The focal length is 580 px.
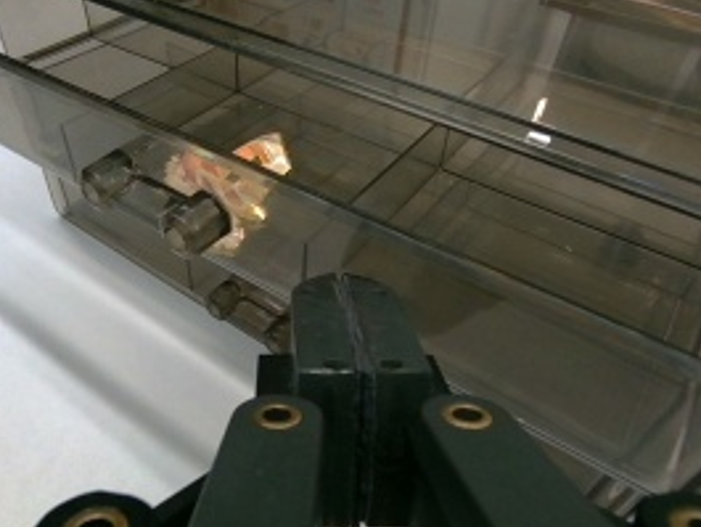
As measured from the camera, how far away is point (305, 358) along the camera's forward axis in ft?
0.26

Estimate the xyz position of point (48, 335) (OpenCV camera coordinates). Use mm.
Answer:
(-108, 26, 195)

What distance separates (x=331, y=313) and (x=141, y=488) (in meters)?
0.11

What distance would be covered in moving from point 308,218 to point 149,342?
121mm

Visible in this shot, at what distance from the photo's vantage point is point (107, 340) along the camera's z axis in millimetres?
196

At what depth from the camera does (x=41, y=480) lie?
0.515 feet

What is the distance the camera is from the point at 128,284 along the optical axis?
21.7 centimetres

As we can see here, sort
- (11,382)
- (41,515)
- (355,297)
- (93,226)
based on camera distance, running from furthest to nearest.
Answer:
(93,226) > (11,382) > (41,515) > (355,297)

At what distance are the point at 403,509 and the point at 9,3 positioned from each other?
0.19m

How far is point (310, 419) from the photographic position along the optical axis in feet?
0.22

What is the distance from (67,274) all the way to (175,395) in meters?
0.08

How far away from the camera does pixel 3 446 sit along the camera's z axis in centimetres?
16.3

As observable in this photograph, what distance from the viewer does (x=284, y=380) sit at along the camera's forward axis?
84mm

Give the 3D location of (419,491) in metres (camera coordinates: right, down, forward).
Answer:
(0.009, 0.029, 0.074)

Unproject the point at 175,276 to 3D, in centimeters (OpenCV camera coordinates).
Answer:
(-6.6, 0.5, 21.2)

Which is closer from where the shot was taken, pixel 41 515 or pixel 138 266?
pixel 41 515

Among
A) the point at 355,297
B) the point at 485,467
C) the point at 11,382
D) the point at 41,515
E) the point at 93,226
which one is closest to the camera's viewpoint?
the point at 485,467

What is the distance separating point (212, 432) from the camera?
174mm

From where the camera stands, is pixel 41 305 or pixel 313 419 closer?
pixel 313 419

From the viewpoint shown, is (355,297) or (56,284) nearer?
(355,297)

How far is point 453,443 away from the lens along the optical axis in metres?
0.07

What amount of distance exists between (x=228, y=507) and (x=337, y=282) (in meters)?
0.05
